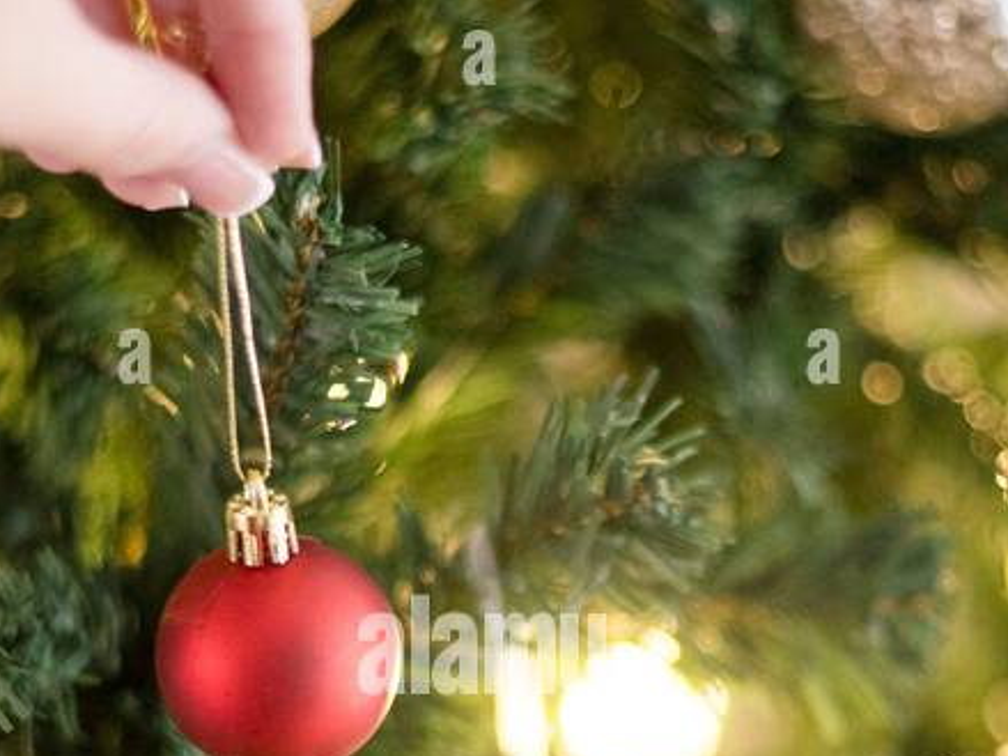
Which lies at the greater depth: the red ornament ball at (281, 660) or the surface at (458, 364)?
Answer:
the surface at (458, 364)
depth from camera for the surface at (639, 260)
Answer:
618 millimeters
The surface at (338, 619): less than 900 millimeters from camera?
Answer:
yes
